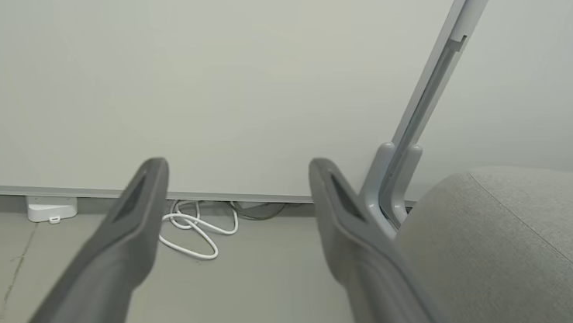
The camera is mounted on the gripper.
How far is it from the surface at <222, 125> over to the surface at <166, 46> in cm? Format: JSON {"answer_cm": 18.9}
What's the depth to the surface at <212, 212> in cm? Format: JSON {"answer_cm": 89.5}
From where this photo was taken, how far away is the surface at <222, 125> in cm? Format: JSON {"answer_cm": 74.3}
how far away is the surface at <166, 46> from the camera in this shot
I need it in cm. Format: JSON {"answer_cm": 62.6}
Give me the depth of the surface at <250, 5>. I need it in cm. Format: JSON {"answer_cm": 63.3}
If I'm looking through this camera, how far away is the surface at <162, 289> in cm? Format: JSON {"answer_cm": 68.0}
